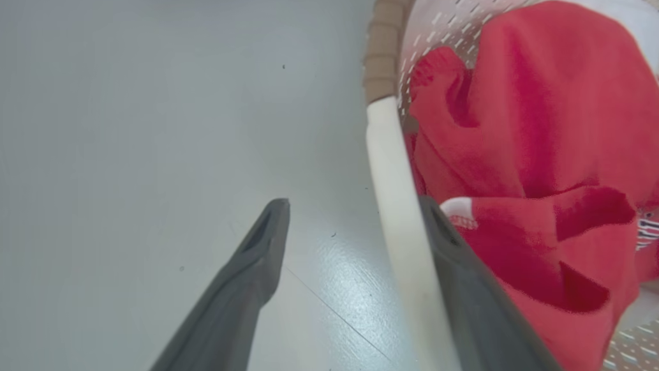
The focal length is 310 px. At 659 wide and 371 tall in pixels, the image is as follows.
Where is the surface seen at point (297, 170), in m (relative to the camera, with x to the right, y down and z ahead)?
(-0.025, -0.013, 0.250)

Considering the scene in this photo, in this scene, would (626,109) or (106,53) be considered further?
(106,53)

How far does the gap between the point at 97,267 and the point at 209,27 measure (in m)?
0.218

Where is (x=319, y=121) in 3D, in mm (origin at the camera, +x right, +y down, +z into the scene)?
(-8, -51, 244)

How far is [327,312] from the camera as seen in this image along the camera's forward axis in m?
0.257

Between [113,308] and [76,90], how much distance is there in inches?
7.24

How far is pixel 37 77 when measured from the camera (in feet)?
0.885

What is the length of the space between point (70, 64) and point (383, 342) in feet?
1.126

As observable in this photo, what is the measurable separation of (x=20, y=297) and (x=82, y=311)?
0.062 m

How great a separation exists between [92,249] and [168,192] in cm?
8.2

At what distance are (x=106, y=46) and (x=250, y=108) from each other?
0.133 meters

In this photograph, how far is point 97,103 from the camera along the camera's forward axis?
0.868ft

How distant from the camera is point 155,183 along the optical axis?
0.264 meters

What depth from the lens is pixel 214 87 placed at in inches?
9.89

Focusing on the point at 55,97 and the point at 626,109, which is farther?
the point at 55,97

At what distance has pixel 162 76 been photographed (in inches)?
10.06

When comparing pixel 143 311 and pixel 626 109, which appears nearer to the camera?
pixel 626 109

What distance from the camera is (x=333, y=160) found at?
24.5 centimetres

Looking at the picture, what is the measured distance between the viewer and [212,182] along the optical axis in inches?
10.19

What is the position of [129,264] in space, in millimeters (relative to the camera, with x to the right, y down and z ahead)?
(-164, 64, 272)

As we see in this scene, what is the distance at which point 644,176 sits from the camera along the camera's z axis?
132 millimetres
